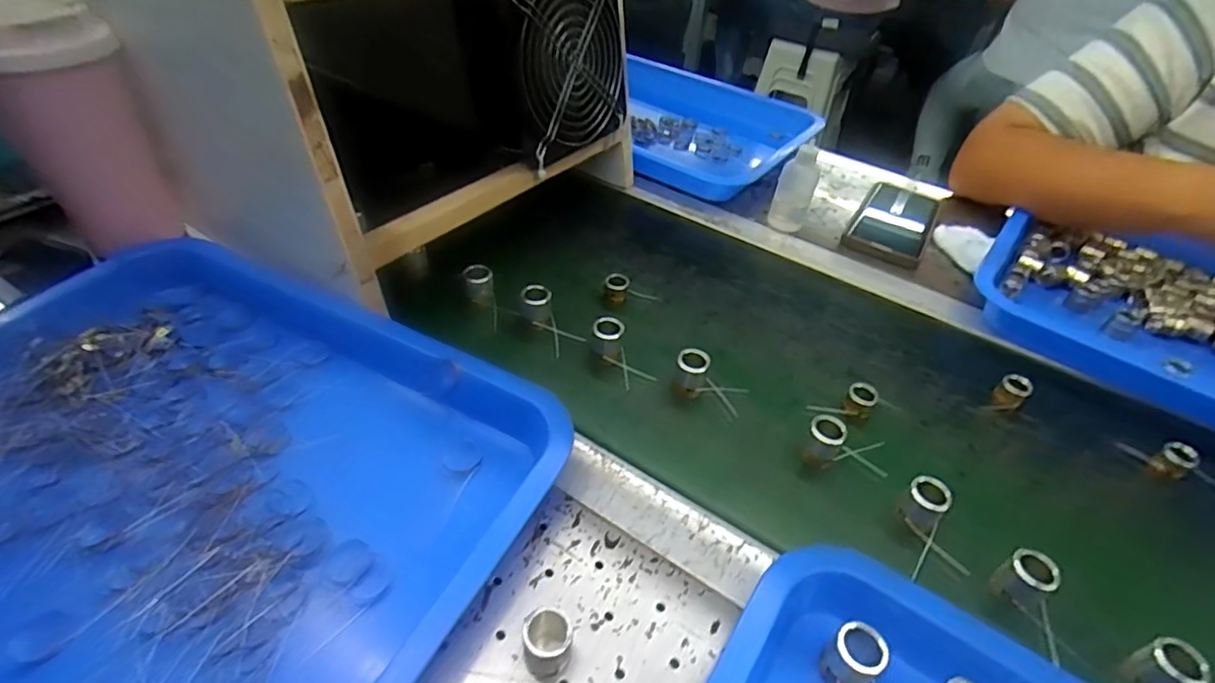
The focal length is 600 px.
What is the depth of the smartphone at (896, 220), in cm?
64.5
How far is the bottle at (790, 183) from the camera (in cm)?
59.4
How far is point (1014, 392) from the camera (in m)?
0.447
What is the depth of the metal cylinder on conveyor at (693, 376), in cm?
43.1
